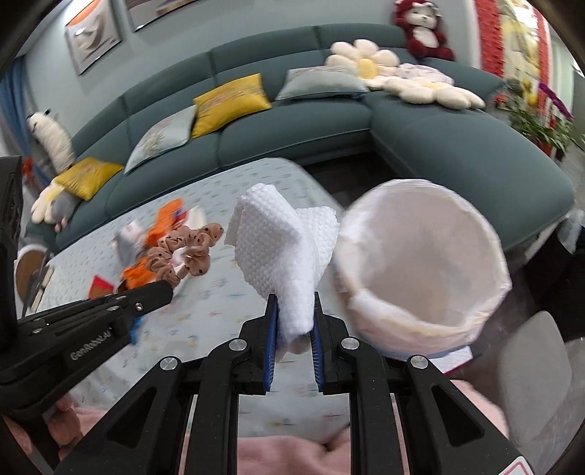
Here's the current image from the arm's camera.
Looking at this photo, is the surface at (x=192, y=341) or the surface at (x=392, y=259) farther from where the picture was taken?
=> The surface at (x=392, y=259).
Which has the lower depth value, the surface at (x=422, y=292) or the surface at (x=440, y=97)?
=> The surface at (x=422, y=292).
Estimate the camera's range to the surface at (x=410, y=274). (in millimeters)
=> 431mm.
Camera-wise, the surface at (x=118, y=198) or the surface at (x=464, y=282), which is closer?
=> The surface at (x=464, y=282).
